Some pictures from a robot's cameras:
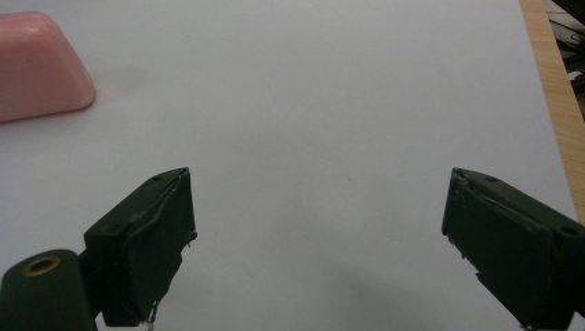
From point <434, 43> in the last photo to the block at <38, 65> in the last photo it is 0.275m.
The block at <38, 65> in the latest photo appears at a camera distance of 0.159m.
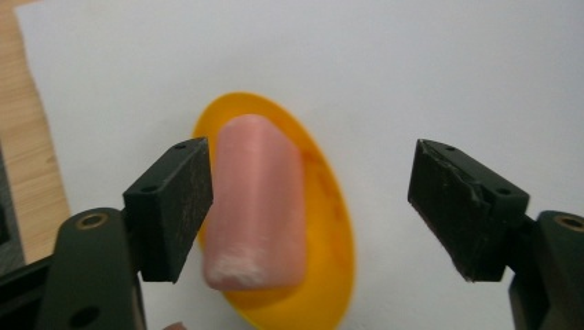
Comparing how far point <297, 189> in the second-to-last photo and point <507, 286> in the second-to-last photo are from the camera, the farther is point <297, 189> in the second-to-last photo.
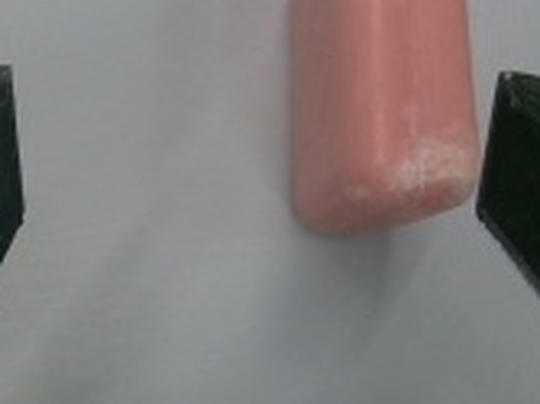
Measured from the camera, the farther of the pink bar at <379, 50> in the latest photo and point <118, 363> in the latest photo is point <118, 363> in the latest photo.
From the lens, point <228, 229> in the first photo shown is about 0.144m away.
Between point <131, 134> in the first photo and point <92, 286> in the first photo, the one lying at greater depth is point <131, 134> in the first photo.
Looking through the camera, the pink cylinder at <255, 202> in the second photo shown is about 0.120m away.
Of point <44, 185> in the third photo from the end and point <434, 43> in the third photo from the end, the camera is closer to point <44, 185> in the third photo from the end.
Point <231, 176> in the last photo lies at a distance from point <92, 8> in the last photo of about 0.061m.
